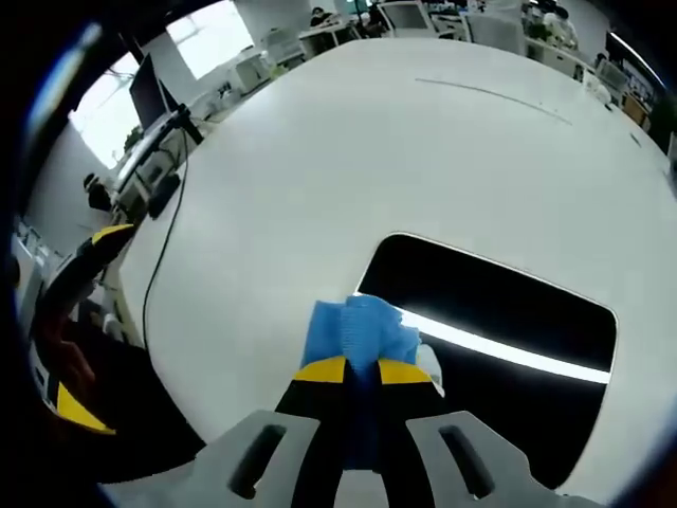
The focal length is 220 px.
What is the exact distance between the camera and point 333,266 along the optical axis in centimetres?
16.7

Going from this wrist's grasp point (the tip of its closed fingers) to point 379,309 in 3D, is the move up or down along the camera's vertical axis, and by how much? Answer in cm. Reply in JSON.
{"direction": "up", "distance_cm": 2.7}

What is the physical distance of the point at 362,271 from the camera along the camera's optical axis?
159mm

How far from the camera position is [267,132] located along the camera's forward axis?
0.30m

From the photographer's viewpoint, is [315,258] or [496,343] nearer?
[496,343]

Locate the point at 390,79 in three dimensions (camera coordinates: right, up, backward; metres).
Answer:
(0.071, 0.329, -0.308)

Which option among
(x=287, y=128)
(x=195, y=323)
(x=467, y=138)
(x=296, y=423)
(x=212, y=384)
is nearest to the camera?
(x=296, y=423)

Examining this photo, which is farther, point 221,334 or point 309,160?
point 309,160

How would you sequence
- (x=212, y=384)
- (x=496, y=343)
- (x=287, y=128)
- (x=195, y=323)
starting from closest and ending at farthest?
(x=496, y=343), (x=212, y=384), (x=195, y=323), (x=287, y=128)

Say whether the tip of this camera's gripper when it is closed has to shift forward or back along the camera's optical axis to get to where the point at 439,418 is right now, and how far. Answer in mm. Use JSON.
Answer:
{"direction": "back", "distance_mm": 75}

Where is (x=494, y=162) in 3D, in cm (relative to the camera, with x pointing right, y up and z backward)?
(14.3, 9.7, -17.5)

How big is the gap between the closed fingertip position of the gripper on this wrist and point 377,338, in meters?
0.02

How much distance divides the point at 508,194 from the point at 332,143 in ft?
0.65

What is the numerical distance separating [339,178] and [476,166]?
0.447 ft

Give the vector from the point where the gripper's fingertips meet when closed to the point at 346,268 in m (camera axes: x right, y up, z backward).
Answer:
(-0.015, 0.049, -0.036)

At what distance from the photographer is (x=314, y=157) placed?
0.765 ft

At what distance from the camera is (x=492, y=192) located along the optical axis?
0.16 m

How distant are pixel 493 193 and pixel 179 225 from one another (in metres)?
0.40

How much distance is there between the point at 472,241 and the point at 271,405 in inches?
7.53

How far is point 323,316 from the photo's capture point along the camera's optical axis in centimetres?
12.9

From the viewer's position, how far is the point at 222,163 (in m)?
0.30

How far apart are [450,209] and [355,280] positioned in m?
0.10

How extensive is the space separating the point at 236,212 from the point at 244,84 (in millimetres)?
4468

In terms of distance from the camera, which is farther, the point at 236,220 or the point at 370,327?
the point at 236,220

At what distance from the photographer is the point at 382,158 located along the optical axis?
20.7 centimetres

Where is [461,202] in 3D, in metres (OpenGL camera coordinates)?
(0.091, 0.047, -0.165)

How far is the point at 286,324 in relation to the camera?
155 mm
